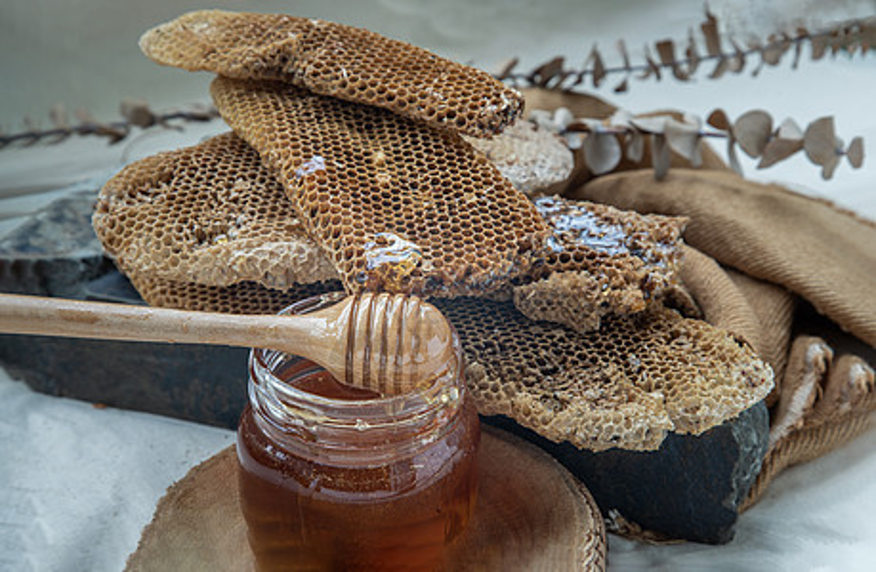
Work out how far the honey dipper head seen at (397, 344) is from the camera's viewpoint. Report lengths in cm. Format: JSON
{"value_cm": 37.6}
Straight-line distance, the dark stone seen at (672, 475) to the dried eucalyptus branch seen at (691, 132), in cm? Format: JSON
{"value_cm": 20.0}
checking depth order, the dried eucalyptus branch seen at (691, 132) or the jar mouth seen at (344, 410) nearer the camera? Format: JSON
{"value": "jar mouth"}
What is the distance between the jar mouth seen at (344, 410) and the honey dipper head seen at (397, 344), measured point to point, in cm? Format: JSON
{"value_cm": 2.8}
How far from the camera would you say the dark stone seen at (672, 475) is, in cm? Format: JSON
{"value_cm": 44.5}
